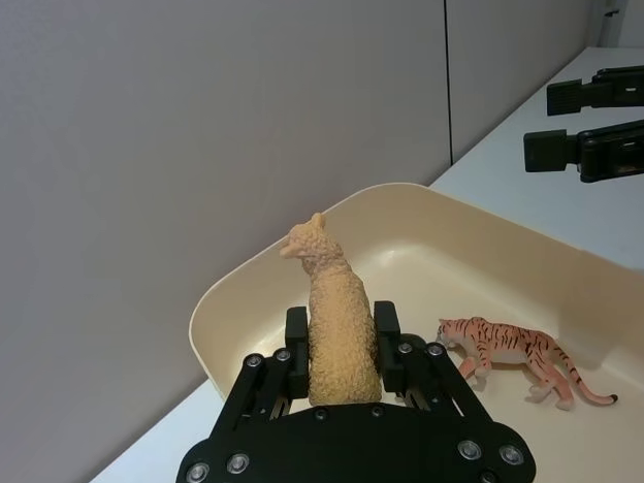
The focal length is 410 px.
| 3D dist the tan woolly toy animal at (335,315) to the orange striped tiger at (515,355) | 20 cm |
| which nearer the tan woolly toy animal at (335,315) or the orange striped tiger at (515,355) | the tan woolly toy animal |
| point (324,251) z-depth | 18 cm |
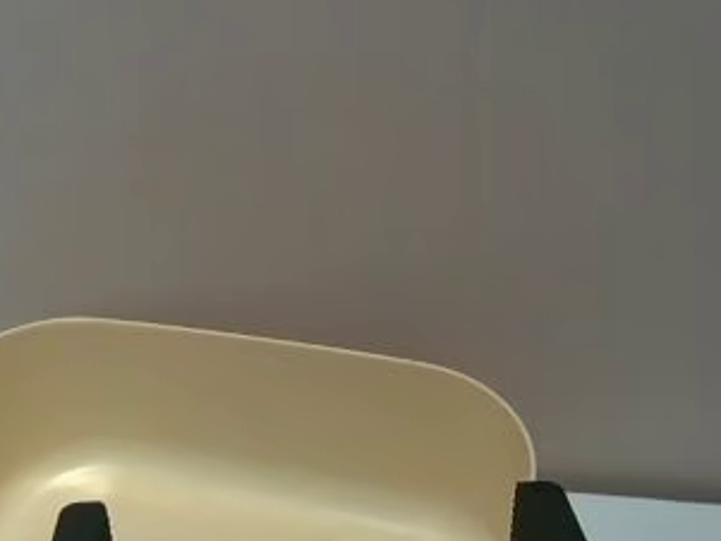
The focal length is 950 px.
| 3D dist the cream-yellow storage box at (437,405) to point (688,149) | 13 cm |
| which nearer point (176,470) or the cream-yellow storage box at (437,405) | the cream-yellow storage box at (437,405) |
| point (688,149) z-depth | 30 cm |
